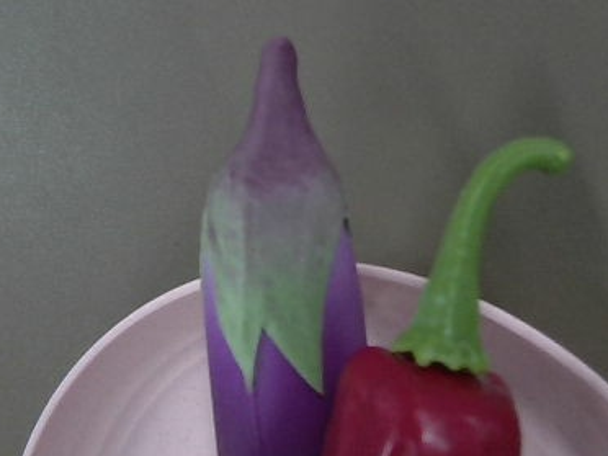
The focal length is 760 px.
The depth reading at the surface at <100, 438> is 240 millimeters.
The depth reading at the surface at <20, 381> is 269 millimeters.
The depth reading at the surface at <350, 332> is 155 millimeters.
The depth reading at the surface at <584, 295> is 205 millimeters.
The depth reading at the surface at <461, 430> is 126 millimeters.
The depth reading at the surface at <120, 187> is 251 millimeters.
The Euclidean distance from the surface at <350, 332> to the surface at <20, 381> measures 162 millimeters.
